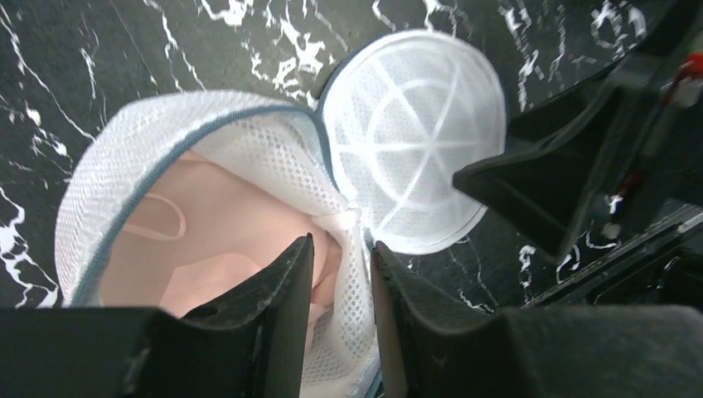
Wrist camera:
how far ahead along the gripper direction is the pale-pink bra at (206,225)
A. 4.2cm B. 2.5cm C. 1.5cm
A.

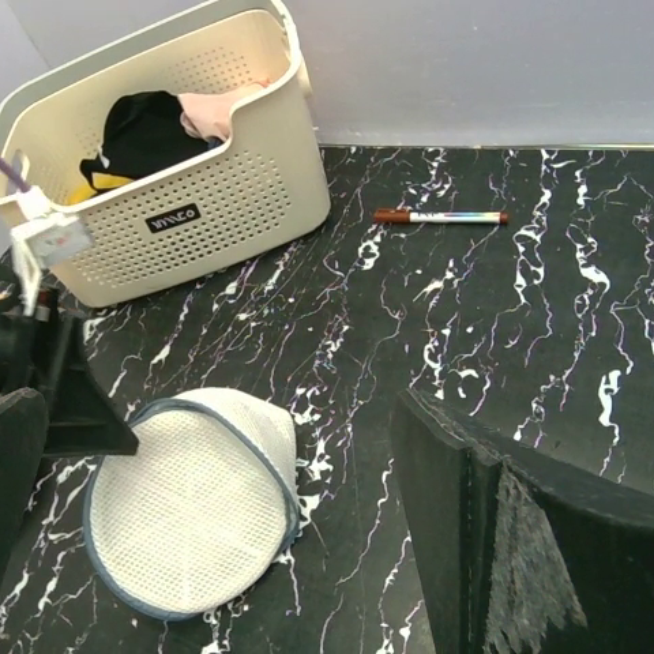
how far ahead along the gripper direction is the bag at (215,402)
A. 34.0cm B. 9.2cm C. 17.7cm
C.

